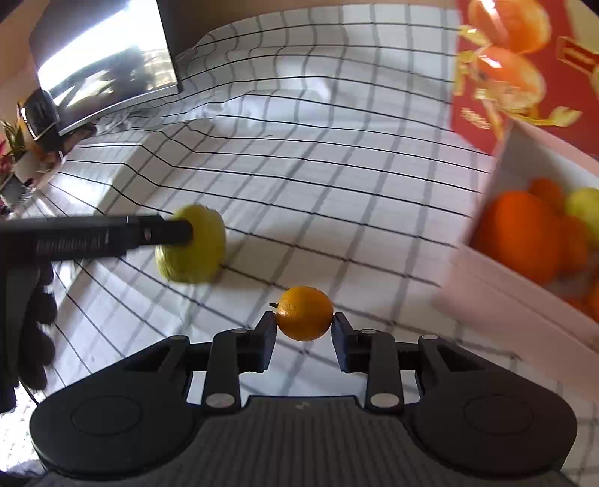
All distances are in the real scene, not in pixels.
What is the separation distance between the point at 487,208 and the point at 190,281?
210mm

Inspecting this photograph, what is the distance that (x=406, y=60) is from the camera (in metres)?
0.29

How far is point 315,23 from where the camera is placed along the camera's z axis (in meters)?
0.30

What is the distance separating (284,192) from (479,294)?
0.20 m

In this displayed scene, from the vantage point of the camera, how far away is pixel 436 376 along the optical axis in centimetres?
6.4

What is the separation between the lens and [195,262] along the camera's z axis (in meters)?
0.19

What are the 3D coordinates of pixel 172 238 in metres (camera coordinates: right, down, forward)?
(-0.081, -0.009, 0.163)

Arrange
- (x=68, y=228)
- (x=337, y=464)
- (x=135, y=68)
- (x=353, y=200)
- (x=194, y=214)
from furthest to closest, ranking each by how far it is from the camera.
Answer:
1. (x=135, y=68)
2. (x=353, y=200)
3. (x=194, y=214)
4. (x=68, y=228)
5. (x=337, y=464)

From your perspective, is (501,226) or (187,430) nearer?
(187,430)

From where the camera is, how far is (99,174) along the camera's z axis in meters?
0.36

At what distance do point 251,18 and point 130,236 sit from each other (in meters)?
0.42

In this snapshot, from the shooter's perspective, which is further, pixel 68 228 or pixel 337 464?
pixel 68 228

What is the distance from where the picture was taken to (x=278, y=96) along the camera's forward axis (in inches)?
13.50

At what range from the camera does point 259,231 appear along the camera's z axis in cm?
24.8

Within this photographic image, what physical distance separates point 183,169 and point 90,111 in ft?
1.51

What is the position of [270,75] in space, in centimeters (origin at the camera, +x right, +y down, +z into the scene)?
(-4.6, -25.7, 34.6)

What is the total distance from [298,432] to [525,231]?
0.15m

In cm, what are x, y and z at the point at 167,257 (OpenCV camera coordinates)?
(-9.6, 0.3, 18.4)

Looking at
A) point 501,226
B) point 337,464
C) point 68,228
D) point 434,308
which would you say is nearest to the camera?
point 337,464

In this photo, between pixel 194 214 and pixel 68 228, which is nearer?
pixel 68 228

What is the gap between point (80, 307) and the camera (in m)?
0.24

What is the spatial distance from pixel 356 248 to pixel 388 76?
0.24 meters

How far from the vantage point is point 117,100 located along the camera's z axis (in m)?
0.41
